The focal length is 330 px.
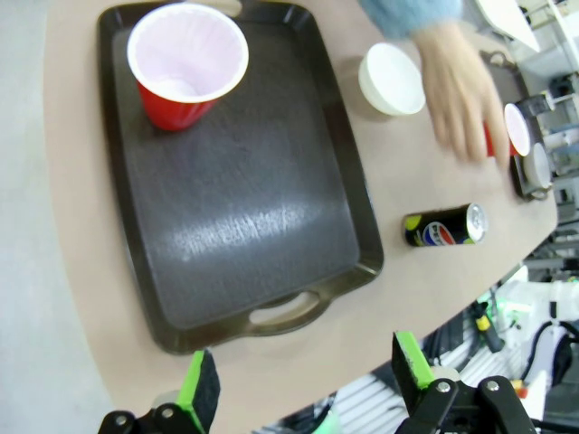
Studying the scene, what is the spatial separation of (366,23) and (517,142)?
34.5 cm

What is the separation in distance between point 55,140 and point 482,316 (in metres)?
0.940

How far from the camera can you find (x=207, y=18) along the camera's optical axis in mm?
242

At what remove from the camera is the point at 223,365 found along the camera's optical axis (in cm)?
34.3

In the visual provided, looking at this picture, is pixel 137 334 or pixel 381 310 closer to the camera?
pixel 137 334

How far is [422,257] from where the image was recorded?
477 mm

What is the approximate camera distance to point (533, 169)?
0.626 m

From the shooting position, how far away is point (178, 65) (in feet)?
1.003

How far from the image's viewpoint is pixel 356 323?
1.366 ft

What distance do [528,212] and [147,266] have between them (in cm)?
84.6

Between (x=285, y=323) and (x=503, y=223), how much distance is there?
54.0 cm

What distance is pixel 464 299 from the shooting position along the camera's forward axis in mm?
516

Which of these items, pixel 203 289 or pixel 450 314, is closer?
pixel 203 289

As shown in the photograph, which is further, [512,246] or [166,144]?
[512,246]

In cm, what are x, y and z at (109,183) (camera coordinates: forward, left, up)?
(30.3, 17.7, 4.2)

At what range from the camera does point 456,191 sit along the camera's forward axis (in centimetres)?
53.0

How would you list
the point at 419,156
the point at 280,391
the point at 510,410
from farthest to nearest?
the point at 419,156
the point at 280,391
the point at 510,410

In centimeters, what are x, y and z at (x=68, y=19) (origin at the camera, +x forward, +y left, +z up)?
(27.6, 25.5, 24.4)

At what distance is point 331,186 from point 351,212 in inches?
1.71

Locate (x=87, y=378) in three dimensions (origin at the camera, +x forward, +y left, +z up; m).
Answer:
(0.278, 0.207, -0.164)

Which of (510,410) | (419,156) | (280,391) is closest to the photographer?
(510,410)

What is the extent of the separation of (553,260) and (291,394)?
9.195 feet

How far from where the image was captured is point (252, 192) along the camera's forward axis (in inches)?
14.59
